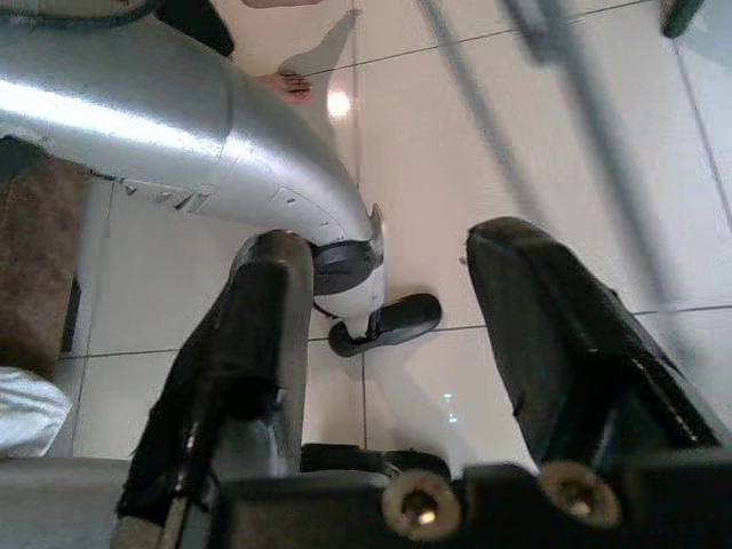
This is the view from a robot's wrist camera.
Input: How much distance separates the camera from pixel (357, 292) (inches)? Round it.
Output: Around 18 in
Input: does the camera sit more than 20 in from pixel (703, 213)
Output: Yes
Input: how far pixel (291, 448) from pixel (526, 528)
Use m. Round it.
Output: Around 0.04 m
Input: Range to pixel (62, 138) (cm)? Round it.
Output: Around 22 cm
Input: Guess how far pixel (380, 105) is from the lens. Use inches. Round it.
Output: Around 37 in
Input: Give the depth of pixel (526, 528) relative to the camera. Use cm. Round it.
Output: Around 6 cm
